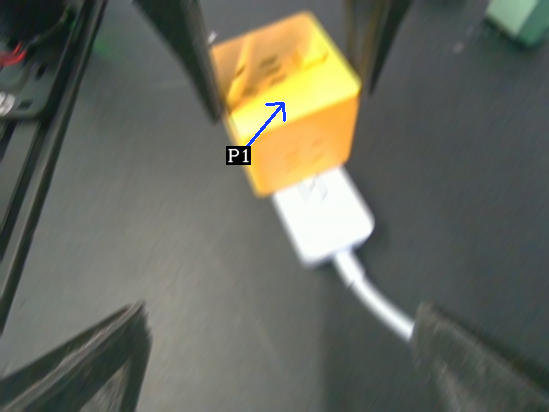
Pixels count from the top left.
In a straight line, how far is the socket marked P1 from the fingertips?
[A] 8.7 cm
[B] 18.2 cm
A
